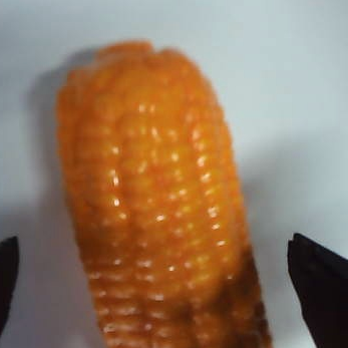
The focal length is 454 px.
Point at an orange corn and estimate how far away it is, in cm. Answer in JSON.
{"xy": [156, 250], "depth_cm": 11.8}
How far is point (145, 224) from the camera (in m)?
0.118
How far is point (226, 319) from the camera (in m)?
0.118
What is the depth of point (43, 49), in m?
0.170
